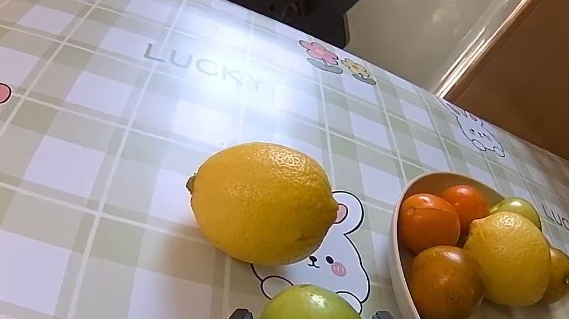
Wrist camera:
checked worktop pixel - (x=26, y=202)
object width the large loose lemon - 57 mm
